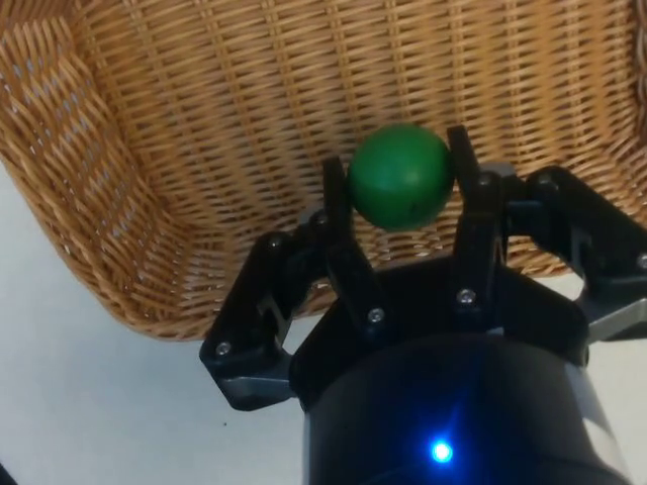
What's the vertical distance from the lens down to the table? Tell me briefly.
The camera is at 0.293 metres.
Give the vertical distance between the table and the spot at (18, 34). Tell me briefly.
Its height is 0.039 metres.
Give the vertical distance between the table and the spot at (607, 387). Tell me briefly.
It's 0.000 metres up.
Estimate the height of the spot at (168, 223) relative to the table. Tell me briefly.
It's 0.021 metres up.
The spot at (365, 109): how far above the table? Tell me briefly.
It's 0.015 metres up.
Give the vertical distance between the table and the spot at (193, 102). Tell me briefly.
It's 0.015 metres up.
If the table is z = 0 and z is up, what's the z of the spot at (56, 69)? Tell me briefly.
It's 0.030 metres up.
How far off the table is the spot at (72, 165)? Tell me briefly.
Its height is 0.049 metres.
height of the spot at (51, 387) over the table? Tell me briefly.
It's 0.000 metres up.
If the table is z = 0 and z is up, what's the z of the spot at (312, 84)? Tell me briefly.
It's 0.015 metres up.
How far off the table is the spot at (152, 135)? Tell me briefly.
Its height is 0.016 metres.
